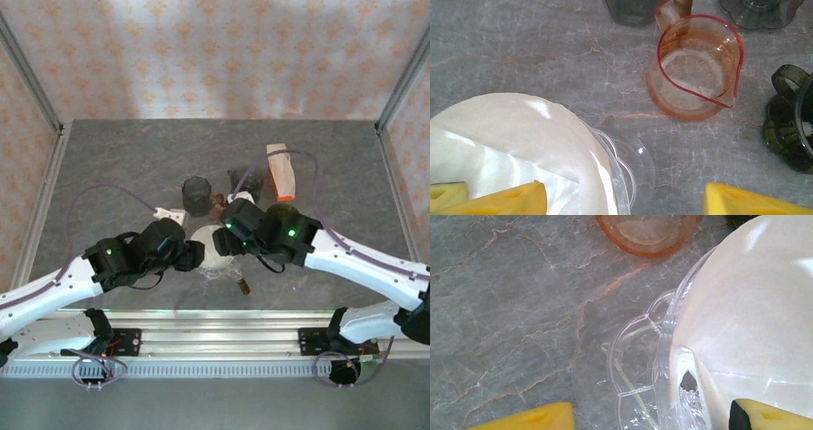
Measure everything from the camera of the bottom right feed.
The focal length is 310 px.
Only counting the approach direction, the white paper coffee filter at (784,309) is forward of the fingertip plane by 47 mm.
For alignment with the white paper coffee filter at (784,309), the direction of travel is right.
